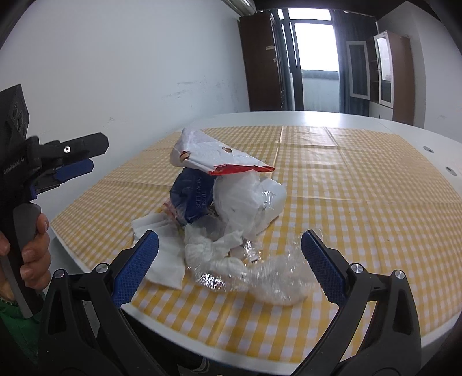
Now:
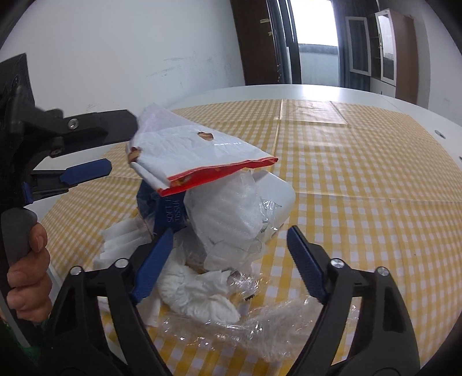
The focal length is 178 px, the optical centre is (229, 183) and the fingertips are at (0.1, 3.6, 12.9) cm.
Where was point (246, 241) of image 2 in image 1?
[254, 209]
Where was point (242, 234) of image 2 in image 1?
[252, 205]
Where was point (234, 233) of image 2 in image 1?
[246, 204]
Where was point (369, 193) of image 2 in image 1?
[348, 196]
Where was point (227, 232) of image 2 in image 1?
[242, 204]
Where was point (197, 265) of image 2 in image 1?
[216, 238]
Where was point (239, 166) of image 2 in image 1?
[250, 167]
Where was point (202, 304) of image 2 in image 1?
[221, 260]
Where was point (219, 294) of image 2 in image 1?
[234, 252]
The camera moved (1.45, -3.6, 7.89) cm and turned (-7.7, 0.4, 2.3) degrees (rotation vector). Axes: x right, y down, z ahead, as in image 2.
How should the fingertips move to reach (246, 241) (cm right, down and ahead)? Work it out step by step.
Match in image 1: (254, 209)
Lens distortion: small
Corrected for the turn = (254, 209) rotated by (7.7, -0.4, -2.3) degrees = (253, 184)
Parallax in y = 184 - 241 = -57 px
Pixels from centre = 184 - 183 = 1 px
Depth = (focal length * move down - pixels from centre * move ahead) / parallax = (178 * (-3.6) - 1 * 7.89) / (-57) = (-640.8 - 7.89) / (-57) = -648.69 / (-57) = 11.4 cm
Right of the camera = (x - centre x) * depth / focal length = (246 - 229) * 11.4 / 178 = 1.1 cm
Down from the camera = (y - centre y) * depth / focal length = (241 - 183) * 11.4 / 178 = 3.7 cm
Offset = (right, down, depth) - fingertips = (1.1, 3.7, 11.4) - (0.1, 3.6, 12.9) = (1.0, 0.1, -1.5) cm
If I closed now, would that point be between the fingertips? yes
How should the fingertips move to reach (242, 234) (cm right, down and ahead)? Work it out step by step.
Match in image 1: (252, 205)
Lens distortion: small
Corrected for the turn = (252, 205) rotated by (7.7, -0.4, -2.3) degrees = (251, 180)
Parallax in y = 180 - 234 = -54 px
Pixels from centre = 180 - 183 = -3 px
Depth = (focal length * move down - pixels from centre * move ahead) / parallax = (178 * (-3.6) - (-3) * 7.89) / (-54) = (-640.8 - (-23.67)) / (-54) = -617.13 / (-54) = 11.4 cm
Right of the camera = (x - centre x) * depth / focal length = (242 - 229) * 11.4 / 178 = 0.8 cm
Down from the camera = (y - centre y) * depth / focal length = (234 - 183) * 11.4 / 178 = 3.3 cm
Offset = (right, down, depth) - fingertips = (0.8, 3.3, 11.4) - (0.1, 3.6, 12.9) = (0.7, -0.3, -1.5) cm
If I closed now, would that point be between the fingertips? yes
